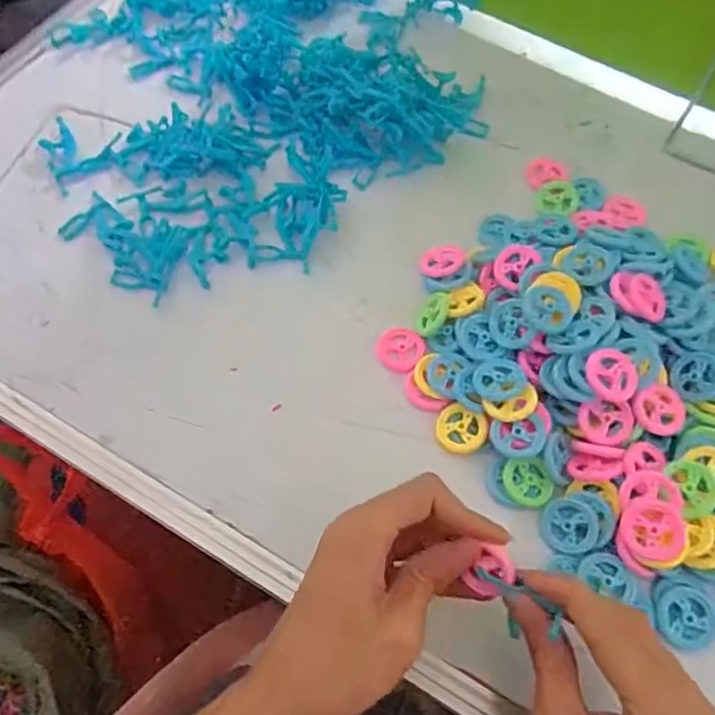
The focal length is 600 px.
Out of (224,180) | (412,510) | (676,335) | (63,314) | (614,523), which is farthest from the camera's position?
(224,180)

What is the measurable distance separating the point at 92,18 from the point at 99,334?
32.2 cm

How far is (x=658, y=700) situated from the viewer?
0.226 meters

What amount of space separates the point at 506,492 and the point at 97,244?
1.033 ft

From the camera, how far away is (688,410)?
34.8 centimetres

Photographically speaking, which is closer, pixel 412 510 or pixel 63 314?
pixel 412 510

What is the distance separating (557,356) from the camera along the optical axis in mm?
343

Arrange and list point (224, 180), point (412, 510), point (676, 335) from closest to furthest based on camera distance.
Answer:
point (412, 510), point (676, 335), point (224, 180)

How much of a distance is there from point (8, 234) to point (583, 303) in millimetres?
391

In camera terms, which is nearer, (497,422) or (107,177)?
(497,422)

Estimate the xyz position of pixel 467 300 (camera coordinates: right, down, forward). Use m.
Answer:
(0.069, -0.036, 0.375)

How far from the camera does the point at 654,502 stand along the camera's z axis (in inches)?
12.15

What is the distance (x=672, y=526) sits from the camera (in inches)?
11.95

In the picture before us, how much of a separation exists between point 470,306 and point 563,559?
0.154 meters

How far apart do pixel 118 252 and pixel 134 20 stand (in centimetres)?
25.1

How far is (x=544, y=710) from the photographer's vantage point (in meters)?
0.246

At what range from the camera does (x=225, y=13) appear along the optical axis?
0.528 meters

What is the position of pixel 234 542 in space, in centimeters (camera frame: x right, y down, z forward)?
(-6.8, 10.2, 33.4)

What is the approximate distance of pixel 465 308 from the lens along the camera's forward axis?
1.221 feet

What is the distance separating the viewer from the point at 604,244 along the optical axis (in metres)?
0.383

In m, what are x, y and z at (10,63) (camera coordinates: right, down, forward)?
(-0.294, -0.249, 0.511)

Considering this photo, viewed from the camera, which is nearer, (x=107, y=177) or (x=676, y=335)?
(x=676, y=335)

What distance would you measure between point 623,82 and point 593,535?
0.371 metres
